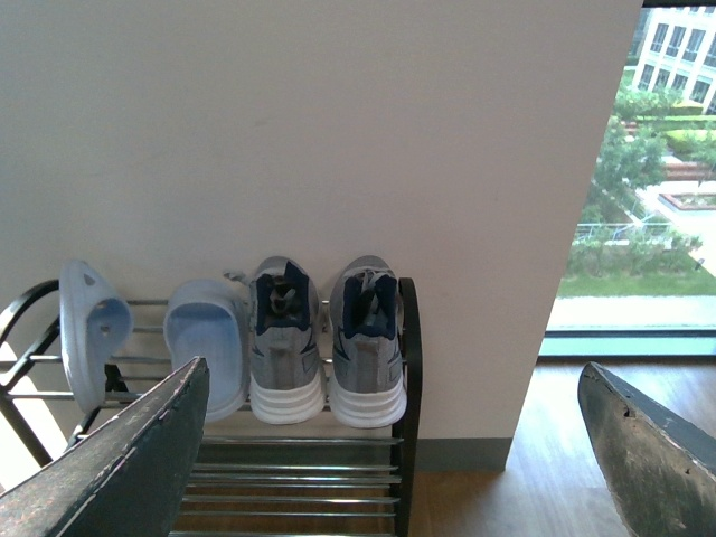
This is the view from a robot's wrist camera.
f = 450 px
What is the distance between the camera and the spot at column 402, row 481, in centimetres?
61.8 cm
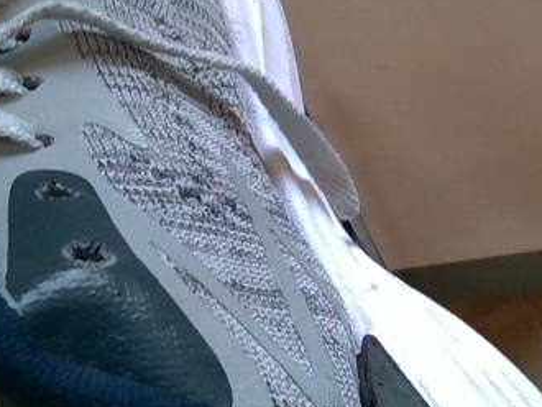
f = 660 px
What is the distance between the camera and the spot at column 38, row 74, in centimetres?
10.0 cm
